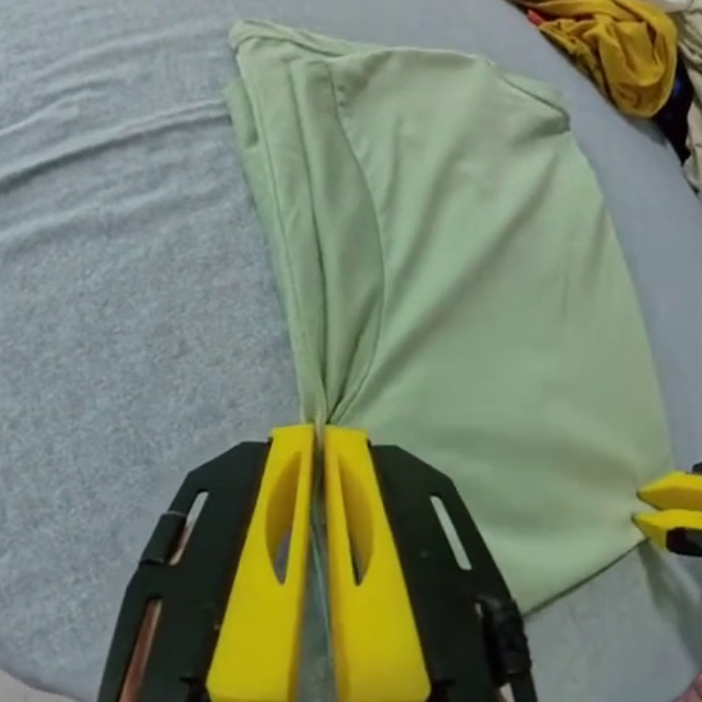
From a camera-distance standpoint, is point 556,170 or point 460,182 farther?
point 556,170

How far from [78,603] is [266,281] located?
17.5 cm

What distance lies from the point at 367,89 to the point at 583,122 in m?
0.332

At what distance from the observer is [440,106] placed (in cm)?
30.6

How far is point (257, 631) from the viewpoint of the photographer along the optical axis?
0.197 feet

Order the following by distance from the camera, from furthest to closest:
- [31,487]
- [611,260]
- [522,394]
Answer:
1. [611,260]
2. [522,394]
3. [31,487]

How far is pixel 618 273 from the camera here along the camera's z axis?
0.343 m

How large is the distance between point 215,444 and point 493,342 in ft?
0.543

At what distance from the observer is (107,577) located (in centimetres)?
14.2

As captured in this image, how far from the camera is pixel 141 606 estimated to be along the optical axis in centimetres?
6.2

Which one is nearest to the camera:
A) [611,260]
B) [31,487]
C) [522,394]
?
[31,487]

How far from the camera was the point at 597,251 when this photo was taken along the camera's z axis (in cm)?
33.6

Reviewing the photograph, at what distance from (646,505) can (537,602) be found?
13.7 cm

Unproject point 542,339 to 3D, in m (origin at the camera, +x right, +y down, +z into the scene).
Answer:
(0.125, -0.011, 0.269)

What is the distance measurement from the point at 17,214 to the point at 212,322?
0.124m

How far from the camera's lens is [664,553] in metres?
0.279

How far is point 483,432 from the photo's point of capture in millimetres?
223

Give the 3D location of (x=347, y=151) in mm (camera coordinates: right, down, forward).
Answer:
(-1, -120, 250)

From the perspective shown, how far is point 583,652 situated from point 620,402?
181mm

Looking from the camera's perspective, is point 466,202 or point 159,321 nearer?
point 159,321

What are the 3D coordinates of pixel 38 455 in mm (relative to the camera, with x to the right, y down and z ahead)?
(-133, 39, 149)

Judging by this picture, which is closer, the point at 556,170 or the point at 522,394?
the point at 522,394

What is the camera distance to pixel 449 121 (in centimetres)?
30.3
